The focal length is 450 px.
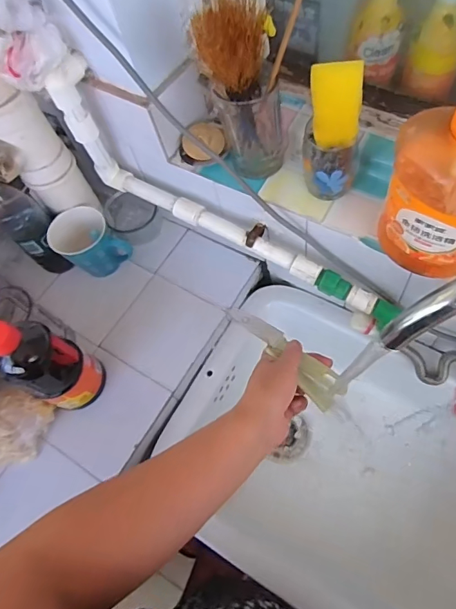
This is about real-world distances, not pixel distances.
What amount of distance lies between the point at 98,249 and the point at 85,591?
19.40 inches

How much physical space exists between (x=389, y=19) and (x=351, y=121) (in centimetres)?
15.5

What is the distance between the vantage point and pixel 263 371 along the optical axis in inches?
18.26

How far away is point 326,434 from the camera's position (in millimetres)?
837

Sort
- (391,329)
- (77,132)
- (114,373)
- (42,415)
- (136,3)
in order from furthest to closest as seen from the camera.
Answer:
(114,373) → (42,415) → (77,132) → (136,3) → (391,329)

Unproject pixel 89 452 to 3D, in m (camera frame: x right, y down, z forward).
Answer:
(-0.209, 0.227, 0.750)

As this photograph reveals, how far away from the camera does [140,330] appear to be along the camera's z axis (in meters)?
0.78

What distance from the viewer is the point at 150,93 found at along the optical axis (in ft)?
1.80

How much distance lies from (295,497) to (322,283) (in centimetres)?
42.3

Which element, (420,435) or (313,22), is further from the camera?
(420,435)

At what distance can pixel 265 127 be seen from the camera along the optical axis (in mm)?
548

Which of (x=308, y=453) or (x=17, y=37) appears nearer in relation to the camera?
(x=17, y=37)

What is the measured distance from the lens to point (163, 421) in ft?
2.36

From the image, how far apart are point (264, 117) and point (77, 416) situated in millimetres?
523

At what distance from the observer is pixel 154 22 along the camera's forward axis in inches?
20.00

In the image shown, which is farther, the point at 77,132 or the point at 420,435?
the point at 420,435

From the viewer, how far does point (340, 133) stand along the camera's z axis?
1.633 feet

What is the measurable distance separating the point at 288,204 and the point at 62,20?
35.1 cm

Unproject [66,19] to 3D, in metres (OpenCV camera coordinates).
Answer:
(-0.190, -0.343, 0.537)

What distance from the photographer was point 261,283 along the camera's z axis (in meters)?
0.81

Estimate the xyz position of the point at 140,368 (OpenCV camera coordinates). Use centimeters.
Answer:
(-13.7, 9.9, 76.0)

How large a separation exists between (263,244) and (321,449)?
0.41 m

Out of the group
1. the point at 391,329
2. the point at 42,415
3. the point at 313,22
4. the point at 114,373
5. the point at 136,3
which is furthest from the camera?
the point at 114,373
